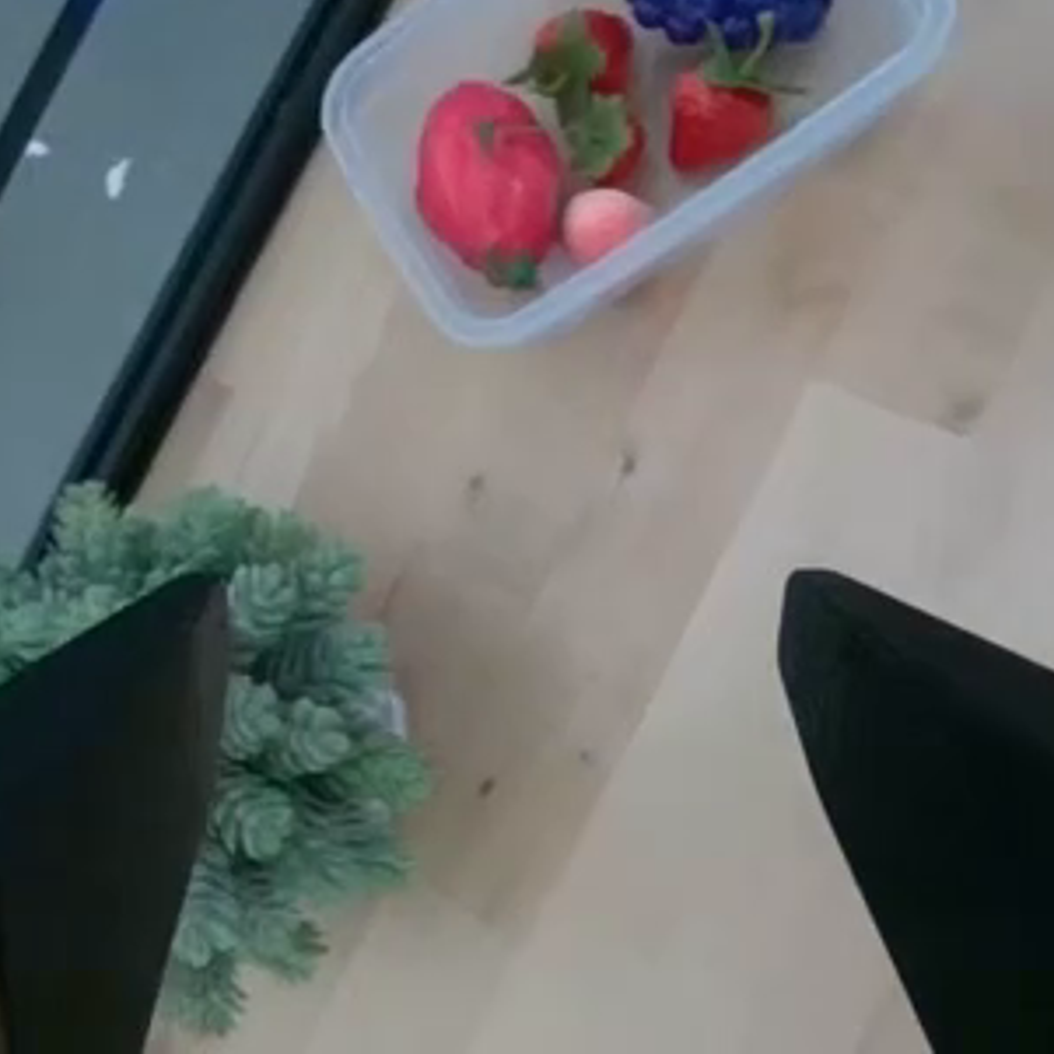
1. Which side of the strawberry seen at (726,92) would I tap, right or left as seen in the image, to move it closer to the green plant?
right
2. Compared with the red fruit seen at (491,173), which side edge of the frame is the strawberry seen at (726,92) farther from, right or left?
left
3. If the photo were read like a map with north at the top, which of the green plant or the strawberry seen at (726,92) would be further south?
the green plant
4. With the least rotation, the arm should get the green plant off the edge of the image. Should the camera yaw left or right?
right
